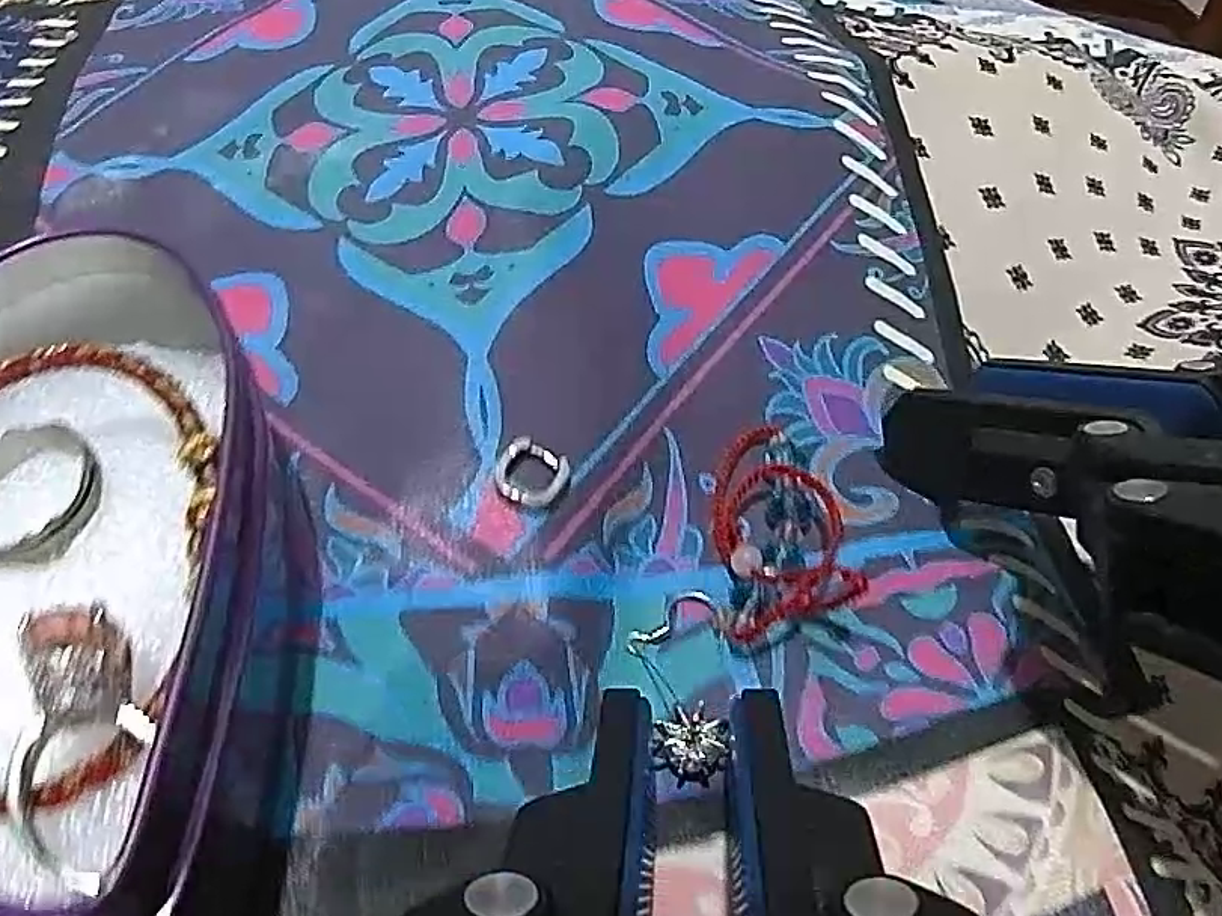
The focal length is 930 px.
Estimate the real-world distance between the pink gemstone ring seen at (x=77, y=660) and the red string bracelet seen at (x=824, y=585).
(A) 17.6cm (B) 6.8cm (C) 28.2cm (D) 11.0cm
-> D
